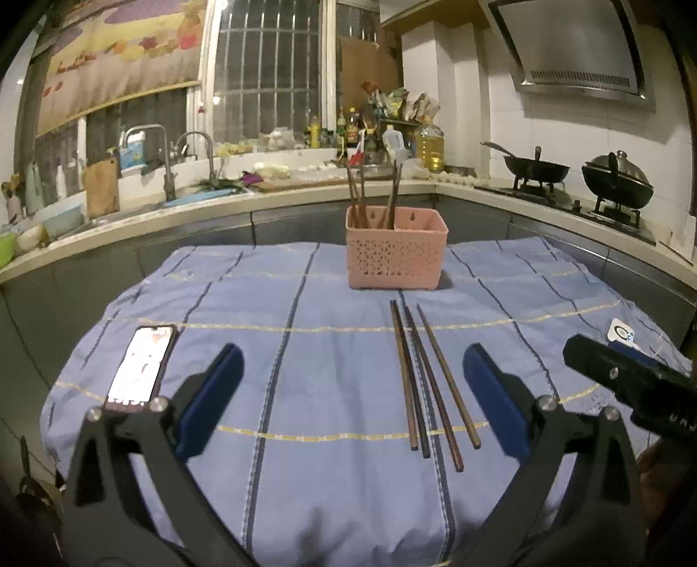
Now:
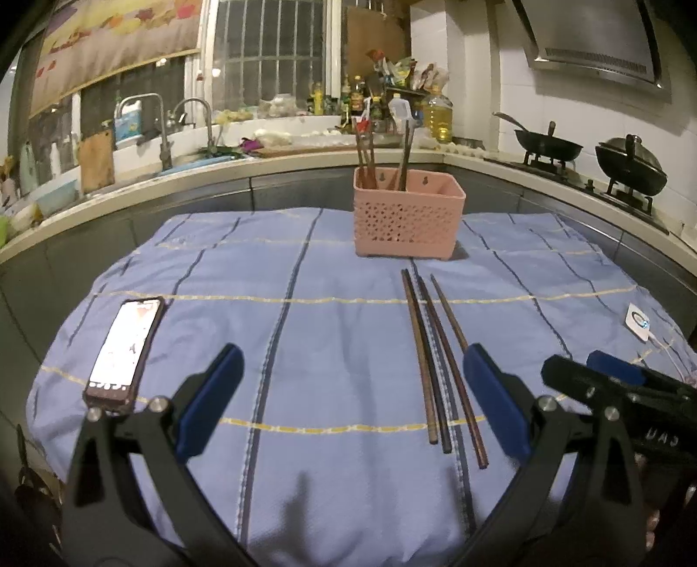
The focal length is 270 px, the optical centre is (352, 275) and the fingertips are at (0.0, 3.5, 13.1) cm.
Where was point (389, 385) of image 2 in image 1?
[377, 402]
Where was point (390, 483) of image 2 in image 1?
[378, 483]
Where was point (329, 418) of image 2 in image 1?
[325, 429]
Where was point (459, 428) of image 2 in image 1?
[437, 437]
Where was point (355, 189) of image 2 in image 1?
[347, 229]
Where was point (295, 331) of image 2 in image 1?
[295, 356]
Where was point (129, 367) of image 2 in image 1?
[147, 385]
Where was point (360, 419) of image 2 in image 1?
[351, 429]
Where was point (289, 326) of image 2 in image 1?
[289, 352]
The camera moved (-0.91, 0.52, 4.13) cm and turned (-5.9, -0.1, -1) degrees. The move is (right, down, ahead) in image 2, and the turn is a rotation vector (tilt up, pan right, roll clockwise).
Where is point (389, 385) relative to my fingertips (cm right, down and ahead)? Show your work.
In image 1: (377, 402)
Lens distortion: too large to triangulate
Depth by eye ~ 21.6 cm
Right of the camera ~ 3.2 cm
Down from the camera ~ 9.4 cm
Offset = (right, down, depth) - fingertips = (3.2, 9.4, 21.6) - (0.0, 3.5, 13.1) = (3.2, 5.9, 8.5) cm
Is that point where the fingertips would close? no
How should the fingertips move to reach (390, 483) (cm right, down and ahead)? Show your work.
In image 1: (378, 483)
Lens distortion: too large to triangulate
Depth by eye ~ 14.6 cm
Right of the camera ~ 2.7 cm
Down from the camera ~ 14.5 cm
Offset = (right, down, depth) - fingertips = (2.7, 14.5, 14.6) - (0.0, 3.5, 13.1) = (2.7, 11.0, 1.5) cm
Is that point where the fingertips would close? no
